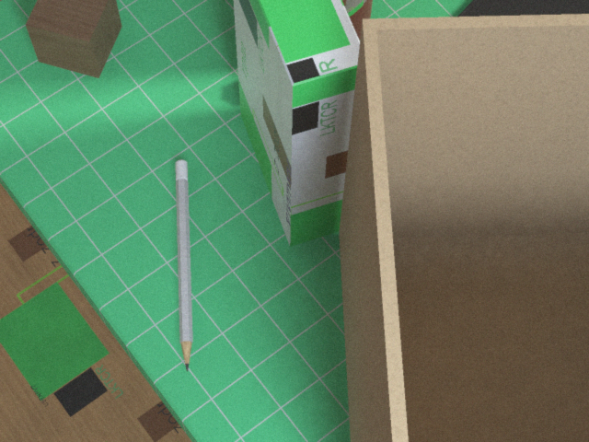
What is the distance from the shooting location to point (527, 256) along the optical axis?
0.677 m

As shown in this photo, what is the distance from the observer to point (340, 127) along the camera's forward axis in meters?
0.567

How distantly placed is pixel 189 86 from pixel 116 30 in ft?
0.200

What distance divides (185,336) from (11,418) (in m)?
1.004

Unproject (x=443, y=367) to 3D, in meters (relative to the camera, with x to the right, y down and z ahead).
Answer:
(0.084, 0.083, 0.647)

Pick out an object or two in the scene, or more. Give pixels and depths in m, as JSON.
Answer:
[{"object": "box", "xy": [298, 105], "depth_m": 0.534}, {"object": "cube", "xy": [75, 33], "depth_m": 0.694}]

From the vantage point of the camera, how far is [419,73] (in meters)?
0.516

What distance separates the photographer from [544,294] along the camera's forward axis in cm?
66.7

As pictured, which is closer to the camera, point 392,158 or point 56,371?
point 392,158

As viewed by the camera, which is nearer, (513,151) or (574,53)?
(574,53)

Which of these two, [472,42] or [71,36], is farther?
[71,36]

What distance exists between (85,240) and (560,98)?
0.971 ft

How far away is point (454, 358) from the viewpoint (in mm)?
650

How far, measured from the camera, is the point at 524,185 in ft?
2.044

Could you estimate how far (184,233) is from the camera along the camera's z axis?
67.6 centimetres

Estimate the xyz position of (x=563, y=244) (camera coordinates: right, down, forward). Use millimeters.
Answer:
(160, 14, 680)

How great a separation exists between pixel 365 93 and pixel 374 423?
139 mm

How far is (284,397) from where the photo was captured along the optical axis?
0.642 m
